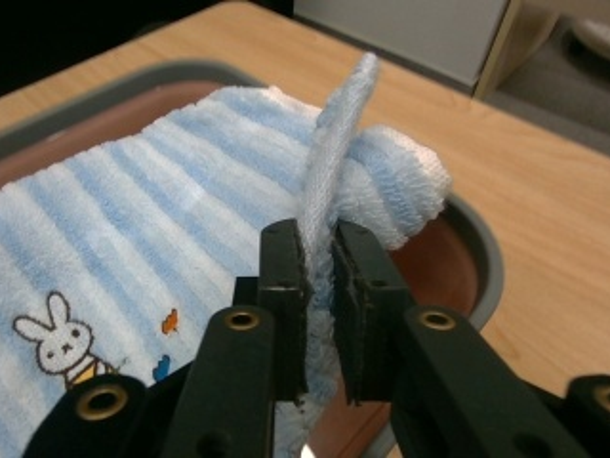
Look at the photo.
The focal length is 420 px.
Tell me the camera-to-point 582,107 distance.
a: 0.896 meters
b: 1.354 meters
b
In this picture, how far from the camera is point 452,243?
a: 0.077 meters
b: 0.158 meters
b
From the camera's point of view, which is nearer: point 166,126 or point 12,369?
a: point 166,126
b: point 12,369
b
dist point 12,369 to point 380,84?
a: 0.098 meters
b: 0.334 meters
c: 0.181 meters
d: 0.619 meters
b
